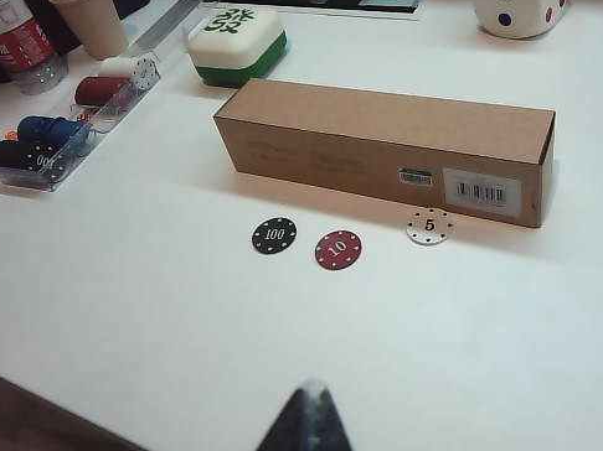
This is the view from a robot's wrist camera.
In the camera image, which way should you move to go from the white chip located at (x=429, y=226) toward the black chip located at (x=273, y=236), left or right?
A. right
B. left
B. left
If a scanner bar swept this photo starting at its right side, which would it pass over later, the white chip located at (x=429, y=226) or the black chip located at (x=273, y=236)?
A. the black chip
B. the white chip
A. the black chip
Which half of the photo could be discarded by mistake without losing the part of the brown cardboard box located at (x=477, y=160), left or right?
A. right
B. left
B. left
